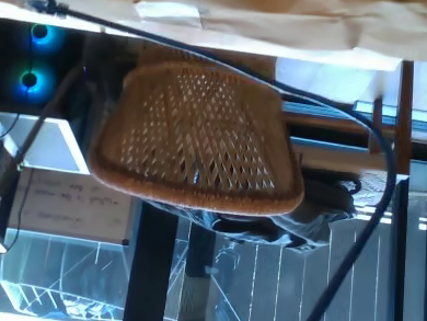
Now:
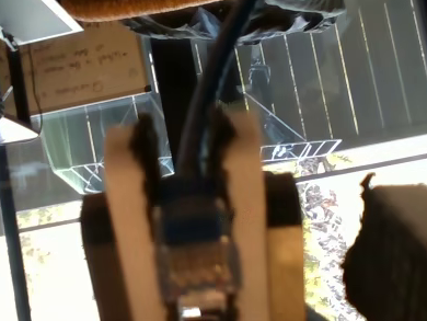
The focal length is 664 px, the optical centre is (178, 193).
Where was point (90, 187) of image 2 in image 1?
[29, 309]
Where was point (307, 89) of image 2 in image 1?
[263, 286]
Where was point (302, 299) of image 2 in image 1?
out of view
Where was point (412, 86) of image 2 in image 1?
[360, 319]
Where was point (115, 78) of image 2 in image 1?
[98, 221]
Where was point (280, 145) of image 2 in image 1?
out of view
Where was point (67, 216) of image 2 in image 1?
out of view
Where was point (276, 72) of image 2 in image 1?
[242, 262]
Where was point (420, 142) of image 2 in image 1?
out of view
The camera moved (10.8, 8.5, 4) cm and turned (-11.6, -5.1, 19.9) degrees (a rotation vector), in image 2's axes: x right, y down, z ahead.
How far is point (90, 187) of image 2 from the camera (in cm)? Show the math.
Match in image 1: (29, 309)
Lens distortion: small
With the camera's turn undone = (29, 309) rotated by (11.6, 5.1, -19.9) degrees = (115, 207)
Parallax in x = 115 - 90 = 25 px
Pixels from centre = 115 - 178 = -63 px
Depth = (focal length · move right - pixels from centre · move ahead) / parallax = (664 · 10.8 - (-63) · 4) / 25 = (7171.2 - (-252)) / 25 = 7423.2 / 25 = 296.9 cm
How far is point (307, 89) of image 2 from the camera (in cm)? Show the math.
Match in image 1: (263, 286)
Lens distortion: small
With the camera's turn undone = (263, 286) rotated by (11.6, 5.1, -19.9) degrees = (326, 109)
Parallax in y = 109 - 89 = 20 px
Pixels from centre = 109 - 193 = -84 px
Depth = (focal length · move down - pixels from centre · move ahead) / parallax = (664 · 8.5 - (-84) · 4) / 20 = (5644 - (-336)) / 20 = 5980 / 20 = 299.0 cm
